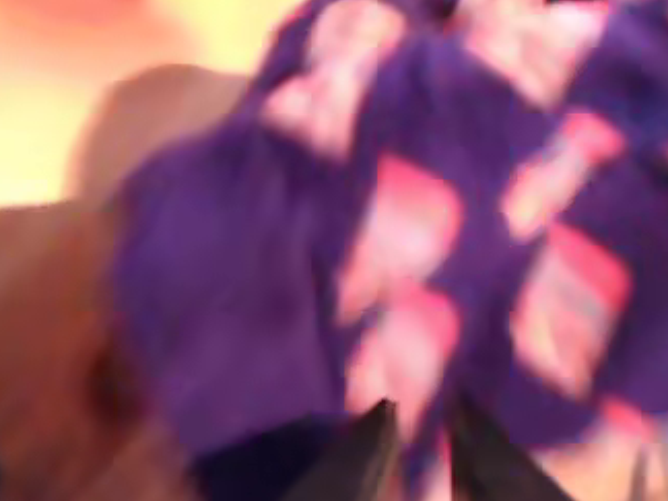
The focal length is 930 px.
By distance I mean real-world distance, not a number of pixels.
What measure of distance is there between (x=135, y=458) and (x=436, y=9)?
10.6cm

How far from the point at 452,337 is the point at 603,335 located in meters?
0.024

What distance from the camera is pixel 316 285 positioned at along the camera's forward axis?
0.143 m

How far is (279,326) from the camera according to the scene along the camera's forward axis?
0.143m

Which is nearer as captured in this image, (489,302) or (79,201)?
(489,302)

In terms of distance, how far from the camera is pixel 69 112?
0.632 ft

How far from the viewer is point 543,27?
0.142 m

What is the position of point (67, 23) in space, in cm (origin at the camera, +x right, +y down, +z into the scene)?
(-5.5, -4.7, 19.5)

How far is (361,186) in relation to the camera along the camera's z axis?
0.143 meters

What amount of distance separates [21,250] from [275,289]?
0.210 feet

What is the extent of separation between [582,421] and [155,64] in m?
0.121

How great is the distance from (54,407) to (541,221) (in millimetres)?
100

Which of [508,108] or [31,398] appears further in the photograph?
[31,398]

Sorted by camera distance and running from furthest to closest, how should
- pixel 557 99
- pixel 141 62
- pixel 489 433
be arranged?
pixel 141 62
pixel 557 99
pixel 489 433

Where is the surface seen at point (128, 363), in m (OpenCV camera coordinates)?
(-0.041, 0.023, 0.193)

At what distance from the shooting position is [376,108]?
144 mm

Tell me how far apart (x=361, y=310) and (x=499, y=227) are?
0.081 feet

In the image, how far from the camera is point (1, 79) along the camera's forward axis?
18.5 centimetres

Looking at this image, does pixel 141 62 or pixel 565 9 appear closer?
pixel 565 9

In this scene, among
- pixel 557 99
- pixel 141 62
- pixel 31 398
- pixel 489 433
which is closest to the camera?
pixel 489 433

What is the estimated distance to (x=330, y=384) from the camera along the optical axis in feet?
0.464

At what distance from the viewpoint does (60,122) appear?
19.1 centimetres

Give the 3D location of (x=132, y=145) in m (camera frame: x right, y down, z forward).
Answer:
(-0.042, -0.022, 0.201)
